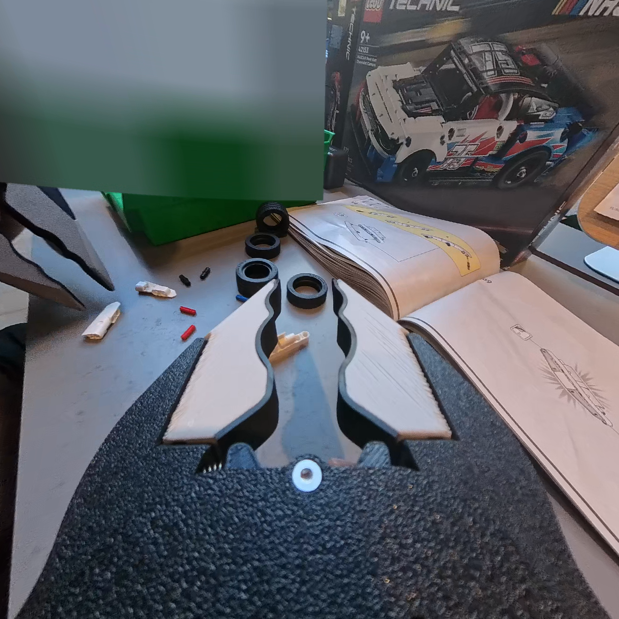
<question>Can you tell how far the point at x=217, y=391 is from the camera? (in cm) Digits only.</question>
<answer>7.4</answer>
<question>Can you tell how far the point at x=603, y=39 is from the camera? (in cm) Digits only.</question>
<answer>22.3</answer>
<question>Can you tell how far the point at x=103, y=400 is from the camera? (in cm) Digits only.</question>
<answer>18.2</answer>
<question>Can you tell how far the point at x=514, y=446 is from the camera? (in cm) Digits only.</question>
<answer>6.1</answer>
